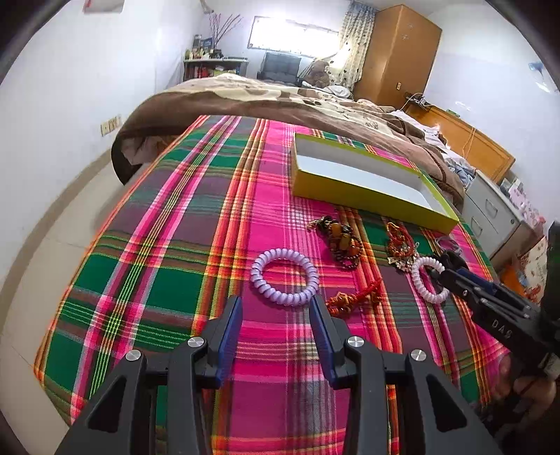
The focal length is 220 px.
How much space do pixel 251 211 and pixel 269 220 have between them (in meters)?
0.021

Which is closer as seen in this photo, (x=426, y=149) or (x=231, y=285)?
(x=231, y=285)

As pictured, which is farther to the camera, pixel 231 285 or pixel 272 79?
pixel 272 79

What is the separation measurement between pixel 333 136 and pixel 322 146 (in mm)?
158

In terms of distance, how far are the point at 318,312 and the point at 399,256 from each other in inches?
5.97

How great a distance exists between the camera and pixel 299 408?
10.3 centimetres

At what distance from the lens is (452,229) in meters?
0.269

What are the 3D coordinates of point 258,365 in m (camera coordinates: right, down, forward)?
(-0.012, 0.076, 0.119)

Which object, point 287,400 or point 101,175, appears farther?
point 101,175

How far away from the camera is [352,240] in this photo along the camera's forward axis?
206 millimetres

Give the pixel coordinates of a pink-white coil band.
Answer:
[428, 280]

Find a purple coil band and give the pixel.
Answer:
(284, 277)

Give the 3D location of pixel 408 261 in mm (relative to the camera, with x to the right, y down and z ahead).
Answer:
(147, 20, 210)

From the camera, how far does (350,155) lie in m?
0.347

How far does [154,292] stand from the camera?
0.135m

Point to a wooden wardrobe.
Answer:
(399, 53)

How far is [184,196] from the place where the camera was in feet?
0.705

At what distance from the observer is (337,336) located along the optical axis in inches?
3.16

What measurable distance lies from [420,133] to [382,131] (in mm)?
466

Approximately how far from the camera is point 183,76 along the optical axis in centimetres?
184.4
